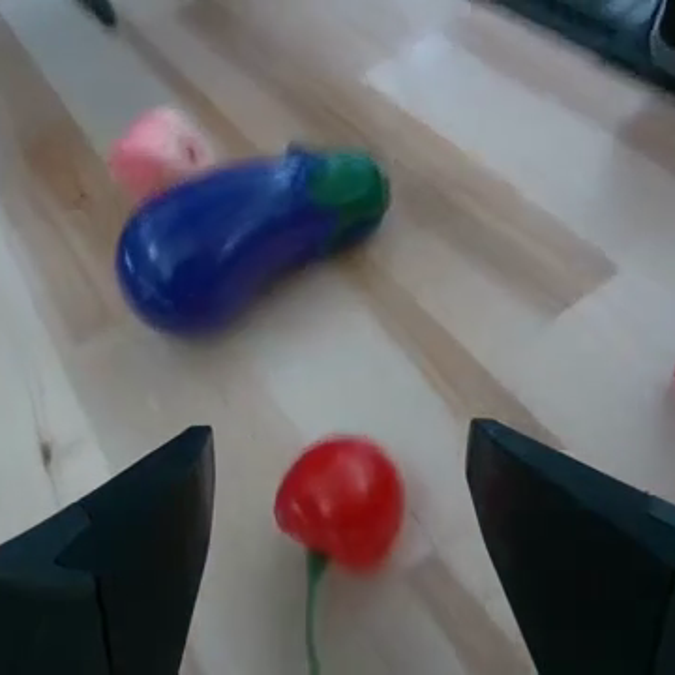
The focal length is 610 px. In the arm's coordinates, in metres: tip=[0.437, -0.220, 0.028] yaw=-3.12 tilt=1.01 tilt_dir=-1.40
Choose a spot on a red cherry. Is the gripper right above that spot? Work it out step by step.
Red cherry: at (340, 501)
Going straight down, the gripper lands at: (347, 476)
Gap right in the image ≈ -0.002 m
Gap up in the image ≈ -0.005 m
Image right, in the arm's axes = (cos(yaw), sin(yaw)) = (cos(-3.12), sin(-3.12)) = (-1.000, -0.022)
Image up, in the arm's axes = (-sin(yaw), cos(yaw)) = (0.022, -1.000)
Move = gap right × image right + gap up × image up = -0.002 × (-1.000, -0.022) + (-0.005) × (0.022, -1.000) = (0.002, 0.005) m
Target = tip + move = (0.437, -0.220) + (0.002, 0.005) = (0.439, -0.215) m
Length of the move = √(0.002² + 0.005²) = 0.005 m
Lined up (within 0.02 m)? 0.005 < 0.02, so yes
